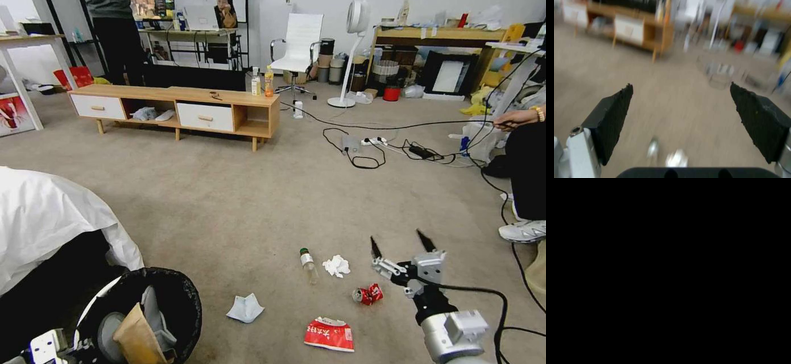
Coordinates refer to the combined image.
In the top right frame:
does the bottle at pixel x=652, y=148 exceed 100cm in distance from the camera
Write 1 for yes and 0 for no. 0
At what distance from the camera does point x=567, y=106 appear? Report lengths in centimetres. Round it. 80cm
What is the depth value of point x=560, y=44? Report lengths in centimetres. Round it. 157cm
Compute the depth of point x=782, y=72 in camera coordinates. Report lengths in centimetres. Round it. 142cm
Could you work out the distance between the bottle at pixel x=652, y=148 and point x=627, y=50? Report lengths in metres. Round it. 1.43m
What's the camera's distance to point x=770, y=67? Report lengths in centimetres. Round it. 219cm
